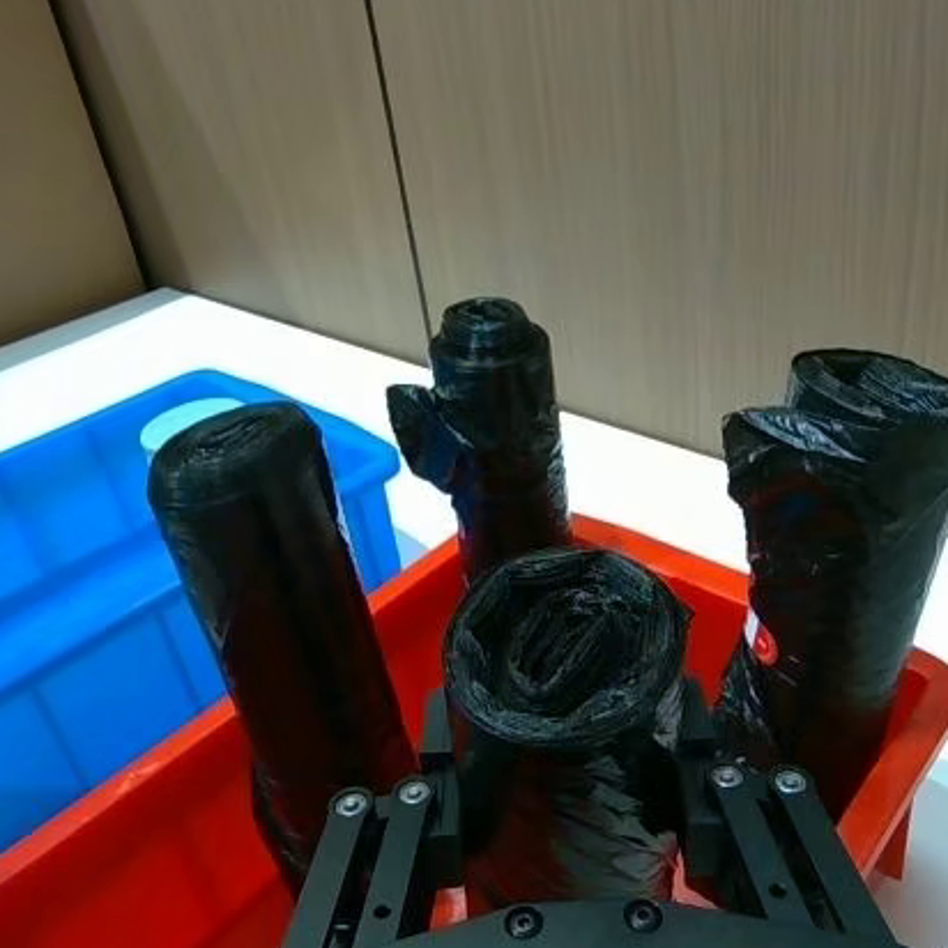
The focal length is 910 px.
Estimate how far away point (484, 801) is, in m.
0.140
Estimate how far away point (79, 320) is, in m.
0.813
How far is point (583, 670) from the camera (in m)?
0.134
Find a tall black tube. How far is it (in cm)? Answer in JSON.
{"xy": [242, 505], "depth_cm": 20.9}
